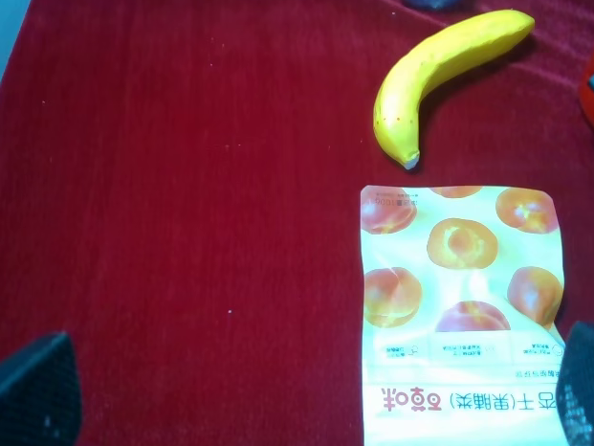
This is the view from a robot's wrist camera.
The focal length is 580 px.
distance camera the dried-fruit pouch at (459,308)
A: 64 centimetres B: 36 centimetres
B

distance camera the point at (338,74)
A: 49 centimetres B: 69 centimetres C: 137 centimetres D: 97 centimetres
A

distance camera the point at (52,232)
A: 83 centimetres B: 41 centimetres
B

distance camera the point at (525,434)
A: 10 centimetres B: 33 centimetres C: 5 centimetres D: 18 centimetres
B

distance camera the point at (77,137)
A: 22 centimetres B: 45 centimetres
B

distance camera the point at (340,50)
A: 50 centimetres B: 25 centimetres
A

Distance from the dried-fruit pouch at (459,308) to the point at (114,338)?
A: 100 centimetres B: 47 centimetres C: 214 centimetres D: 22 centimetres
D

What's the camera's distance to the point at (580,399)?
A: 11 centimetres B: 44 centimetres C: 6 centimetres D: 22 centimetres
A

